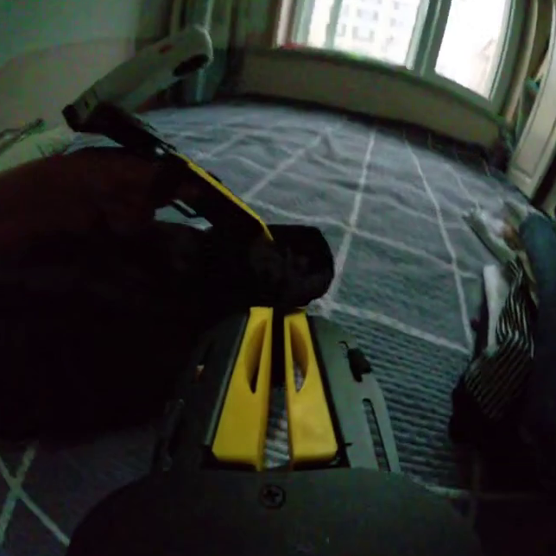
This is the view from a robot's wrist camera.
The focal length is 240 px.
Find the depth of pixel (402, 238). Answer in centimeters. Leave out the unit.
46.0

camera-to-pixel (281, 155) minus camera-to-pixel (412, 443) in centimeters? Leave out the unit.
54.3

What's the depth of pixel (467, 129) in this frame in centimeters? Leave out the unit.
139.6

What is the distance between the camera and pixel (407, 268) in centimeters? Leave out the unit.
39.2

Depth to pixel (393, 363), please. Answer in centimeters. Leave out the unit.
26.0

Kindly provide the distance between pixel (407, 268) and pixel (281, 155). Answer in centimeters. Leave out the unit.
54.9

Quick sanity check: pixel (351, 167) more than 180 centimeters out from the camera?
No.

